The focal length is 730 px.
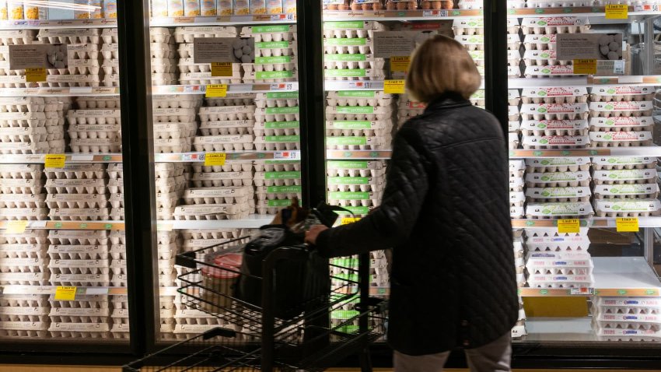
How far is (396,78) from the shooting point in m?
3.62

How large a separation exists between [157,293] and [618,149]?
7.79 feet

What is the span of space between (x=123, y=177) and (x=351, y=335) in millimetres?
1839

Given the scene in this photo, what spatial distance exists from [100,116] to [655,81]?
108 inches

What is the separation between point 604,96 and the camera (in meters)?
3.75

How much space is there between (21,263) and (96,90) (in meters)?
1.05

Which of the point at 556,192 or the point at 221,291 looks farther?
the point at 556,192

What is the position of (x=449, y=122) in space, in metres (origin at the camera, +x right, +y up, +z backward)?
(0.33, 0.17, -2.00)

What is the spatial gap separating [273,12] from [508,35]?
1169 mm

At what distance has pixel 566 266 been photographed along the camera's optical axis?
374 centimetres

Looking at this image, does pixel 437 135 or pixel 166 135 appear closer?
pixel 437 135

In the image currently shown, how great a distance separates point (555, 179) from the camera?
374 cm

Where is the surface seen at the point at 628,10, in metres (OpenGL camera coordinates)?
(1.41, 0.83, -3.46)

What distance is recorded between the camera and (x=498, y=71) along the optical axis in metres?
3.37

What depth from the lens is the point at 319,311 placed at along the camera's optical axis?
2.07 meters

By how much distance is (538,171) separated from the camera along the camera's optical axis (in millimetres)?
3758

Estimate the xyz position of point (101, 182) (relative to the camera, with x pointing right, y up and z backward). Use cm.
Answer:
(-119, 2, -380)

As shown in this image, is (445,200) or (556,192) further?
(556,192)

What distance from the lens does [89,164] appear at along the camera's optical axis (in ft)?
12.6

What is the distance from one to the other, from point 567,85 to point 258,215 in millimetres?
1688

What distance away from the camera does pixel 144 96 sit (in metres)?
3.54
